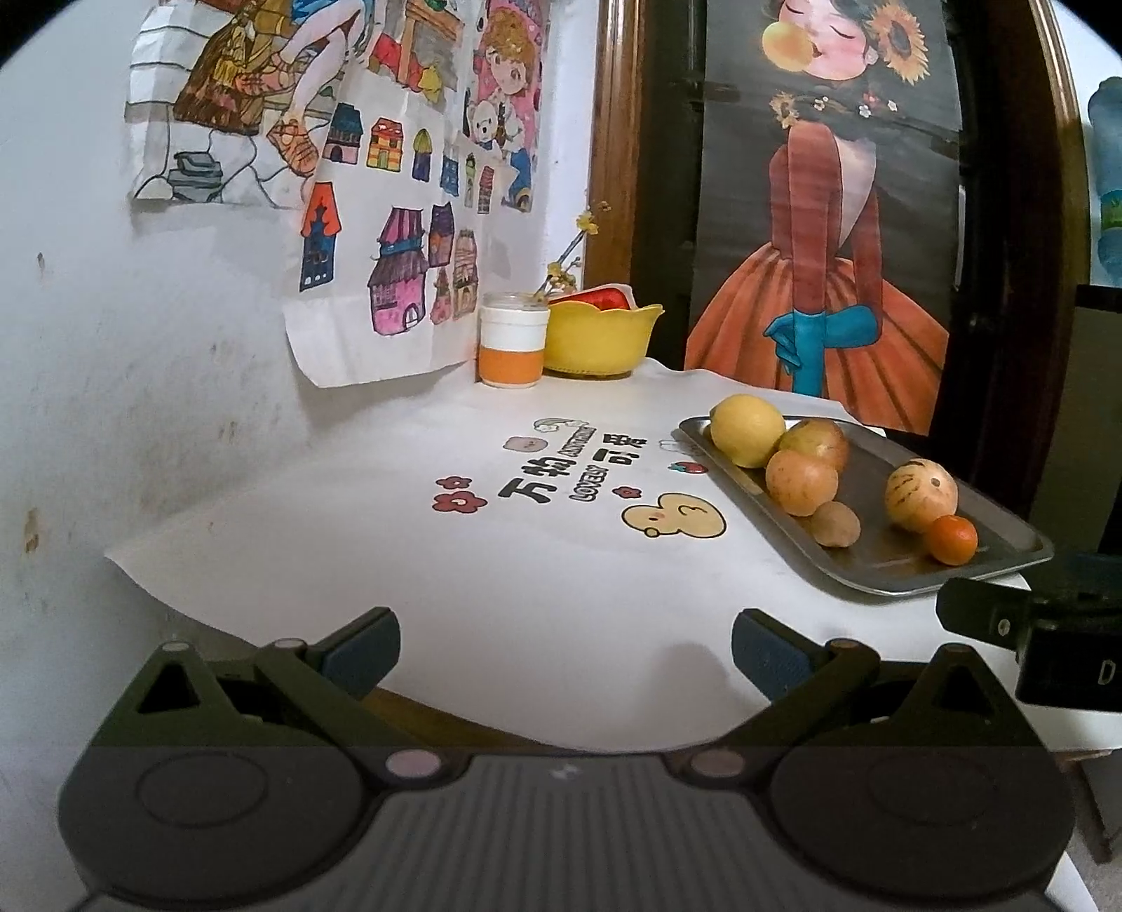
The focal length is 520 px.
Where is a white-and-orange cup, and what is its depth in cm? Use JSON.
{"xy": [510, 349], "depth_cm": 58.7}
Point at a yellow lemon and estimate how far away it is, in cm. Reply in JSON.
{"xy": [746, 428], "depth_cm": 36.8}
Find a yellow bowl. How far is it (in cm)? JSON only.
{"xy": [604, 338], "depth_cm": 64.4}
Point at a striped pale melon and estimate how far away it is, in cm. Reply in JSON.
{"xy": [919, 494], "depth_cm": 26.7}
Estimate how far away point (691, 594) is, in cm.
22.4
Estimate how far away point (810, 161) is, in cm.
82.4
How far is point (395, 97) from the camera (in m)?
0.324
